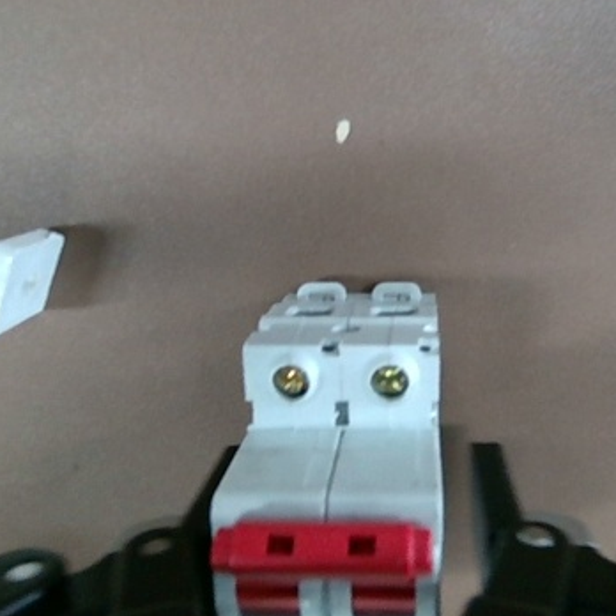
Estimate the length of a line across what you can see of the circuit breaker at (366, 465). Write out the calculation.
Real size ≈ 3.5 cm
Endpoints: (229, 465), (441, 465)
Apparent size = 441 - 229 = 212 px
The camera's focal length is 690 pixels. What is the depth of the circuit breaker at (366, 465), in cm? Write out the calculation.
Distance = focal length × real size / apparent size = 690 × 3.5 / 212 = 11.4 cm
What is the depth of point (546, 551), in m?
0.110
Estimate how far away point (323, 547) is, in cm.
9.9
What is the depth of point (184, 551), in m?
0.112
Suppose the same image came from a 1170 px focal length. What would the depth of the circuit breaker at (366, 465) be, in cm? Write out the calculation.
Distance = focal length × real size / apparent size = 1170 × 3.5 / 212 = 19.3 cm
